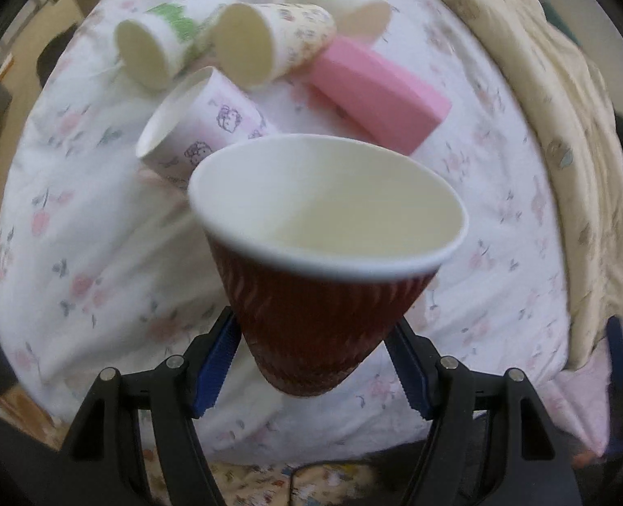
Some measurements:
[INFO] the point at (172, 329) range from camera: 14.1 centimetres
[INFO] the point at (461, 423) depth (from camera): 4.6 centimetres
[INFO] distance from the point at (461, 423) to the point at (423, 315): 15.8 centimetres
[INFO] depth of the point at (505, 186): 23.0 centimetres
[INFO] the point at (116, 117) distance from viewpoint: 12.7 centimetres
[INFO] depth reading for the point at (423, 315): 19.4 centimetres
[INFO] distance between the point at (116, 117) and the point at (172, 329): 16.5 centimetres
